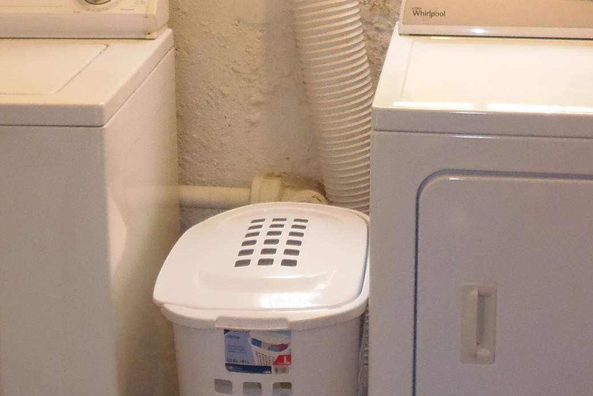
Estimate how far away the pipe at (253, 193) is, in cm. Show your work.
Edges: (178, 195), (321, 186)
Physical size ≈ 32.2 cm
Apparent size = √((321 - 178)² + (195 - 186)²) = 143 px
Focal length ≈ 1210 px
Depth = focal length · physical size / apparent size = 1210 · 32.2 / 143 = 272.5 cm
